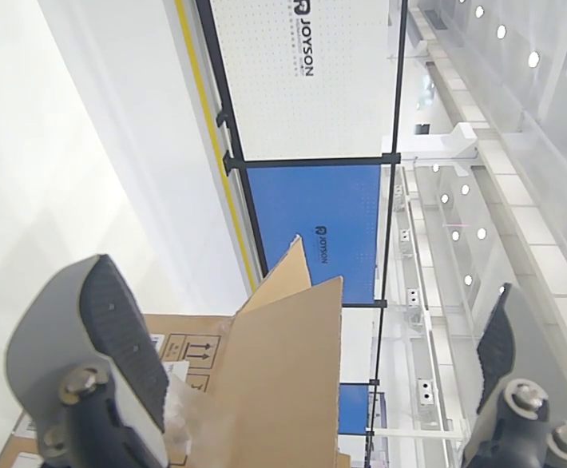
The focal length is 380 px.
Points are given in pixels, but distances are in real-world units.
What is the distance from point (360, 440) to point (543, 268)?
419.5 centimetres

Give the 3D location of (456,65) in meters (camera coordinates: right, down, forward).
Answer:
(4.234, -4.137, 9.360)

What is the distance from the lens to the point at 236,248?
2.962 m

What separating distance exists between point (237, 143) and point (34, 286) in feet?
7.791

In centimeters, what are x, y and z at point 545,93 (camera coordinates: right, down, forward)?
(493.4, -268.3, 696.9)

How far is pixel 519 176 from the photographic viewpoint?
7491mm

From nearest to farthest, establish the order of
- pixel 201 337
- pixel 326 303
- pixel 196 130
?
pixel 326 303 → pixel 201 337 → pixel 196 130

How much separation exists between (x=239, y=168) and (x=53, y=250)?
2.430 m

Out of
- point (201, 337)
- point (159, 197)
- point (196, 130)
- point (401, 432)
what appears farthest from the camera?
point (401, 432)

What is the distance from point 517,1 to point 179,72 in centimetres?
882.7

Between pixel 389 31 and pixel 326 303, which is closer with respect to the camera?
pixel 326 303

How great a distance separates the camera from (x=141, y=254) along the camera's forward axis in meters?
0.497

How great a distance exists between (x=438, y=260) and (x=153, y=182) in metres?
8.381

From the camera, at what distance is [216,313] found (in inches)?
100.55

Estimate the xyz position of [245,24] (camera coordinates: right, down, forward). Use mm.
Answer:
(-204, -1135, 2158)

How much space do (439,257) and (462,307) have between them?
4.219 ft

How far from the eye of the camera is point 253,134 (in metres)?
2.562

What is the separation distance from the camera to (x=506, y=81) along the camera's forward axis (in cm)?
832.3

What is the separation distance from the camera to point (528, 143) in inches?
292.56

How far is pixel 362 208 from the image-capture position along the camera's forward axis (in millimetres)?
2770

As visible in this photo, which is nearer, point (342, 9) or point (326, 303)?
point (326, 303)

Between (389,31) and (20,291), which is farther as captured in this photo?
(389,31)

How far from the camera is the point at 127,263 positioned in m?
0.467
